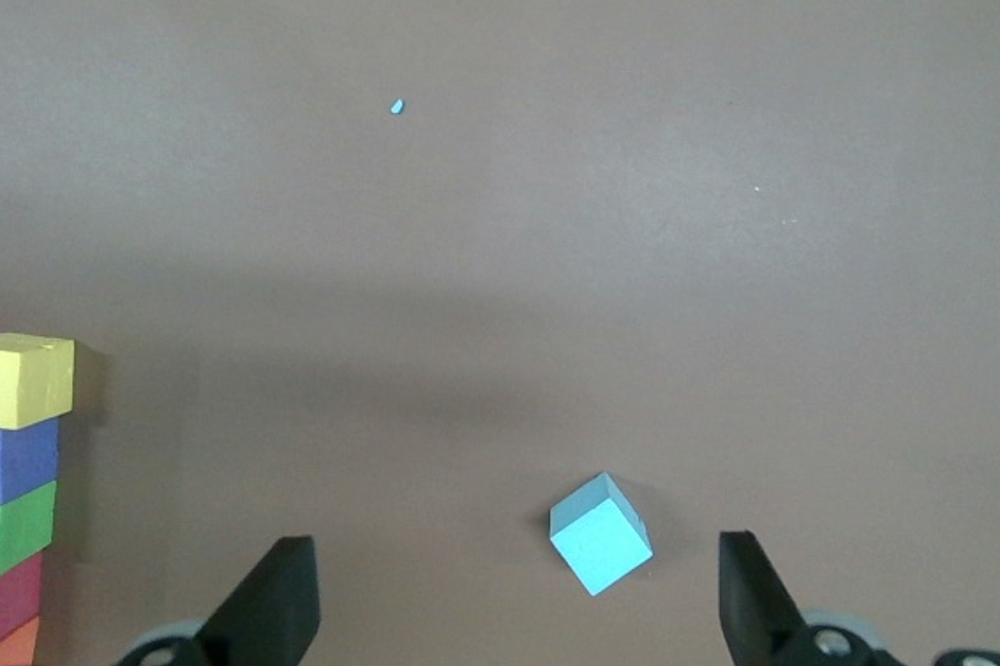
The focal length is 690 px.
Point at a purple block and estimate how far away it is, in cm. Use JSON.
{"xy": [25, 450], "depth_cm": 55.2}
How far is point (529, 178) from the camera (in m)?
0.566
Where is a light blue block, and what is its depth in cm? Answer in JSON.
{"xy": [598, 532], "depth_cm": 52.7}
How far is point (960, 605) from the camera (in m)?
0.589
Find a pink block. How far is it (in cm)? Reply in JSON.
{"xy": [25, 606], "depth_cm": 58.0}
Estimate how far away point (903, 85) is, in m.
0.556
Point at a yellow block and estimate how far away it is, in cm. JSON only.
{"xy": [34, 365], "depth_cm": 55.2}
